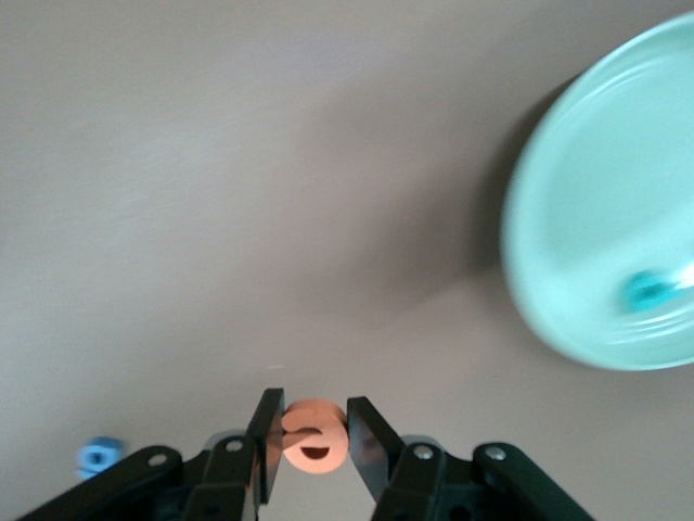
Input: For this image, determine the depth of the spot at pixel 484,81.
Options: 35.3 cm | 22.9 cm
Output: 22.9 cm
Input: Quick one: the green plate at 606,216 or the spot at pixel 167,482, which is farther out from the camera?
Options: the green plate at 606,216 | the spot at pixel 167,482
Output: the green plate at 606,216
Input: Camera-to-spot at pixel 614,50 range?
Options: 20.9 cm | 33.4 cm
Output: 20.9 cm
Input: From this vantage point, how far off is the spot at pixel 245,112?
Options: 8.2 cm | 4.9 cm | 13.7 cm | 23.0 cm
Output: 23.0 cm
